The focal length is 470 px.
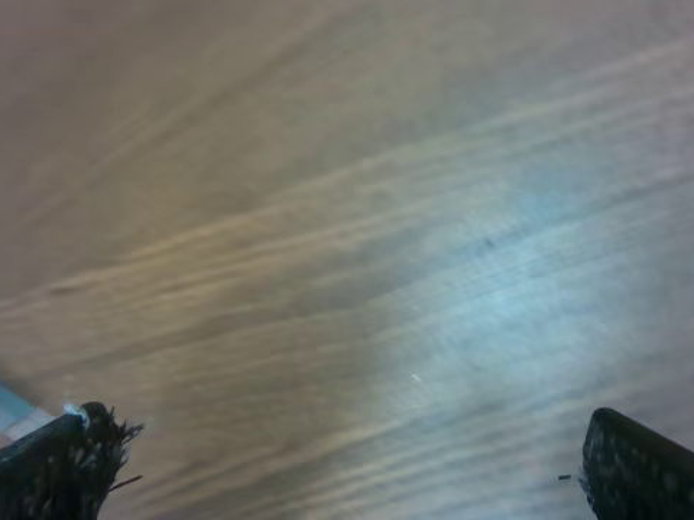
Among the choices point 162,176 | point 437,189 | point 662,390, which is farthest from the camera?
point 162,176

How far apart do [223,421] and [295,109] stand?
0.736 ft

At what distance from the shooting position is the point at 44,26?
0.484 meters

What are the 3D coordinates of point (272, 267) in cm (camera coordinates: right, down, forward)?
(-5.1, 0.5, 32.4)

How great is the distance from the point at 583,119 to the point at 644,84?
0.035 metres

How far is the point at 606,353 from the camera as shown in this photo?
236mm

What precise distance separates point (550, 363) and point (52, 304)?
1.291 ft

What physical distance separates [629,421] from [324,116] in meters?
0.286

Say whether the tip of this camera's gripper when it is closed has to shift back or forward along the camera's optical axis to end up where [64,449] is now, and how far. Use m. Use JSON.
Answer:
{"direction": "back", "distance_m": 0.018}

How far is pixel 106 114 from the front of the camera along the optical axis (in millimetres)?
421

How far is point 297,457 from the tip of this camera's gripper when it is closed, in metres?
0.219

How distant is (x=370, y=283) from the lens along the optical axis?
29.3cm

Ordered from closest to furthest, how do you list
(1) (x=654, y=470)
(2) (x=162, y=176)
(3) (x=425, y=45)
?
(1) (x=654, y=470) → (3) (x=425, y=45) → (2) (x=162, y=176)

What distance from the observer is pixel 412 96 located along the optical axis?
0.305 m

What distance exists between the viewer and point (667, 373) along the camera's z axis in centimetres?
22.4

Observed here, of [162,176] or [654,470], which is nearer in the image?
[654,470]

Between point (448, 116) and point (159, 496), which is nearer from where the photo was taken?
point (448, 116)

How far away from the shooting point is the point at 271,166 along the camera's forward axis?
13.38 inches

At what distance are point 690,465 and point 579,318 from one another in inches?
7.49

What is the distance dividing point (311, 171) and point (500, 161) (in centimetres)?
12.6

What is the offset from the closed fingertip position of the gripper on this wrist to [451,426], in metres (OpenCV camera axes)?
(0.056, 0.059, 0.165)

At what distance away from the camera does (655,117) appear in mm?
246

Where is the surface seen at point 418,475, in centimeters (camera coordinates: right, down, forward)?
(4.0, 12.1, 26.2)

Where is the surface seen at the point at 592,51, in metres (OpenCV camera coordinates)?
(0.142, -0.121, 0.265)

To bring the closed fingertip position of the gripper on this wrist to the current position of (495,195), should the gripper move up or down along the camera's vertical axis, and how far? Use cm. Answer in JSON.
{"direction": "up", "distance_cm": 7.2}

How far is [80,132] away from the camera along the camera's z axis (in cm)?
43.1
